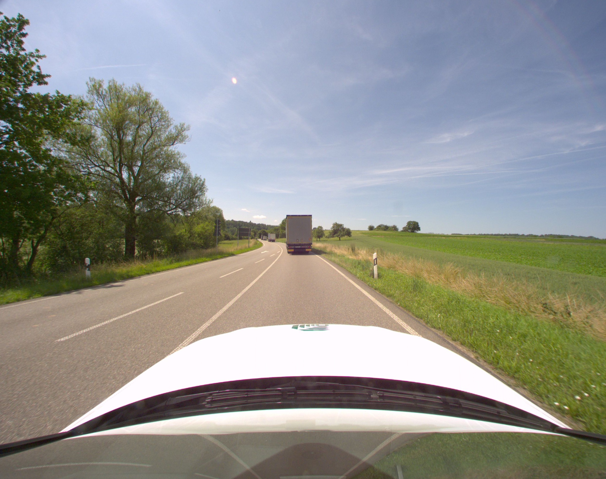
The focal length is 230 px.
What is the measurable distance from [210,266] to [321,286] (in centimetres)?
944

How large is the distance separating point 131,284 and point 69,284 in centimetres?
182

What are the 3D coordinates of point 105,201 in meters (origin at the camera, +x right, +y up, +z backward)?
(-15.08, 2.70, -16.91)

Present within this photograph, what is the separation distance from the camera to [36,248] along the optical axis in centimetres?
1487

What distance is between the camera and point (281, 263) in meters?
14.6

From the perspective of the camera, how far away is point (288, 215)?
21.9 metres

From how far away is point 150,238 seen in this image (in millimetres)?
21153

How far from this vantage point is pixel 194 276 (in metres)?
9.93

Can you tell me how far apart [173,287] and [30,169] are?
346 inches

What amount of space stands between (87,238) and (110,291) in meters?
12.1

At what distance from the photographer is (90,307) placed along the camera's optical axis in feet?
17.7

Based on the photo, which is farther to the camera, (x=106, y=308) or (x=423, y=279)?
(x=423, y=279)

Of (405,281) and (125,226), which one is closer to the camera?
(405,281)

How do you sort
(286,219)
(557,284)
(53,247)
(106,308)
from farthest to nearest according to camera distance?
(286,219) > (53,247) > (557,284) > (106,308)

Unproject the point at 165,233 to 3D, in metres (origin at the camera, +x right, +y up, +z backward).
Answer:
(-13.87, 0.49, -22.25)

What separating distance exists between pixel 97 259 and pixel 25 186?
8.44 metres

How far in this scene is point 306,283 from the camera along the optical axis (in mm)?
7826

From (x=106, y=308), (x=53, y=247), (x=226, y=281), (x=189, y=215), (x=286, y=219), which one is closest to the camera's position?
(x=106, y=308)

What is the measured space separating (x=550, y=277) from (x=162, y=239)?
1202 inches

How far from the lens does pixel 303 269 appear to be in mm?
11563

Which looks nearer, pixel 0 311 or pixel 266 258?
pixel 0 311

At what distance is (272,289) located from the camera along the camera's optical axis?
7122 mm

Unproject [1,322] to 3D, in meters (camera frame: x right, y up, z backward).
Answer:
(-6.03, -1.65, -4.47)
